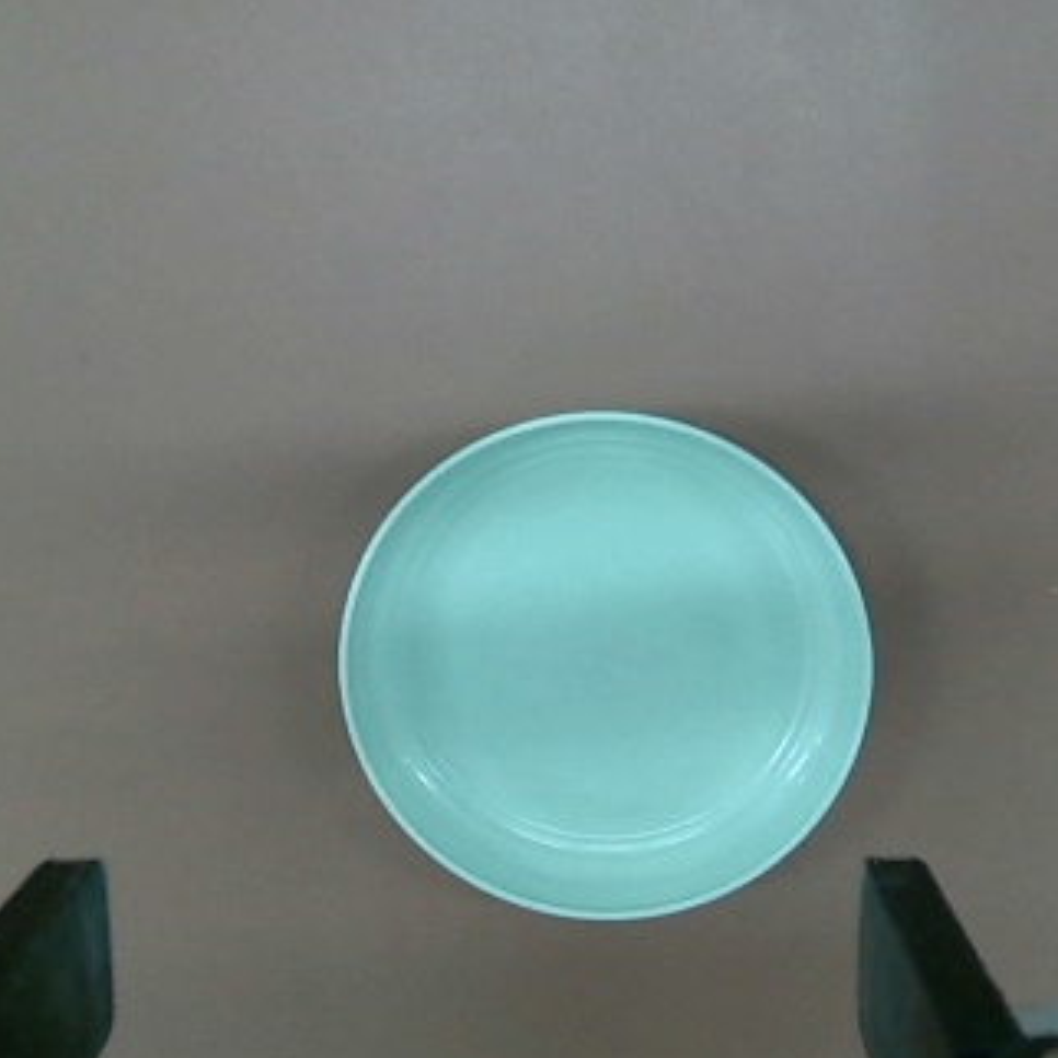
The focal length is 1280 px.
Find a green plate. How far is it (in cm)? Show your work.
Location: (606, 639)
Edge pixels: (421, 482), (788, 849)
Size in pixels = sqrt((788 - 421)^2 + (849 - 482)^2) = 519 px
Real size ≈ 19.4 cm
Distance = focal length * real size / size in pixels = 1280 * 19.4 / 519 = 47.8 cm
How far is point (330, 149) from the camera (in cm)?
47.4
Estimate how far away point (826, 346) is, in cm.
47.7
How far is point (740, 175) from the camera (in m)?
0.470
